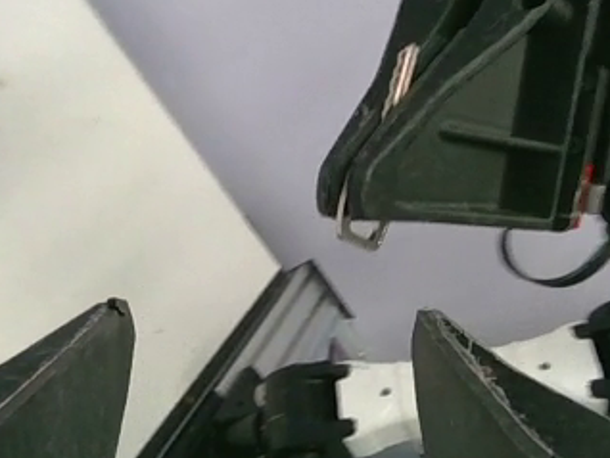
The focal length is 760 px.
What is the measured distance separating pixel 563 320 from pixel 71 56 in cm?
60.8

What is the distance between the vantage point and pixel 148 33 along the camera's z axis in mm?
859

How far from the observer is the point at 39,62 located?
71.1cm

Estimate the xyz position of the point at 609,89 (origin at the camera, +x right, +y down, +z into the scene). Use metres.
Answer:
(0.092, -0.043, 0.230)

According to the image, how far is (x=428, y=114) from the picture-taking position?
190 mm

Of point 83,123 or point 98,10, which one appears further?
point 98,10

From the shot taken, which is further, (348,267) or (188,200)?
(348,267)

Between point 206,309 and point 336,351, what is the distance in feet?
0.67

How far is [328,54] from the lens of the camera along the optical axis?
80.1 cm

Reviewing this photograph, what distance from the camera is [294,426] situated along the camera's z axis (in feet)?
1.93

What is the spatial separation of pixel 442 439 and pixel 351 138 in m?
0.09

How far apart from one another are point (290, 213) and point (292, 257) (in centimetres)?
5.9

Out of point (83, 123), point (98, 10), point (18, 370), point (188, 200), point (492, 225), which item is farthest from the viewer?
point (98, 10)

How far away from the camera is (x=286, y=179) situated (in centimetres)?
88.1

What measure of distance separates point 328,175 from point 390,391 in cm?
42.3

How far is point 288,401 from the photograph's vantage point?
601 mm

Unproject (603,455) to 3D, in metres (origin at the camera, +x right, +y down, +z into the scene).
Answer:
(0.030, 0.023, 0.077)

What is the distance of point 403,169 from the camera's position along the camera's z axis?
18.8 centimetres

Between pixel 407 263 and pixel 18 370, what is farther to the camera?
pixel 407 263

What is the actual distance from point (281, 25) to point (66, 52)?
223 mm

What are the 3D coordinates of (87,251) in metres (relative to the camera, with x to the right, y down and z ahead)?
(-0.190, 0.020, 0.656)

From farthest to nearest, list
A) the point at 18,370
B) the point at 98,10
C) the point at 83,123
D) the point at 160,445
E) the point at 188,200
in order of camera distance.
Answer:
the point at 98,10 → the point at 188,200 → the point at 83,123 → the point at 160,445 → the point at 18,370

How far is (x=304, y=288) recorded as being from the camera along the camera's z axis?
0.89 meters
